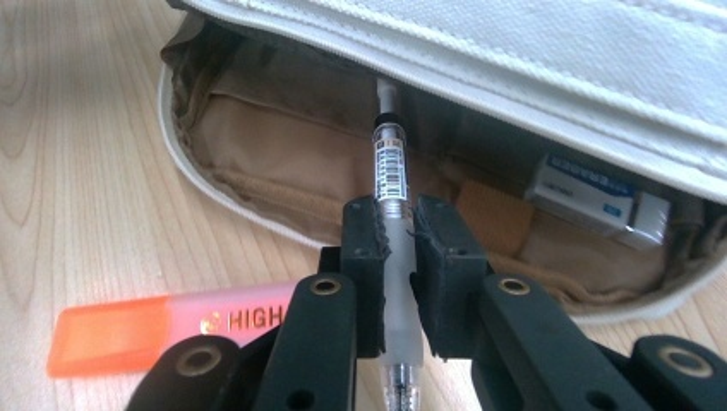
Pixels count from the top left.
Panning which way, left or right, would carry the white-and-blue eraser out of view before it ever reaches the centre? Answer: Left
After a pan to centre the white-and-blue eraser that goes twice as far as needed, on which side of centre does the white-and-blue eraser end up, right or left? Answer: Left
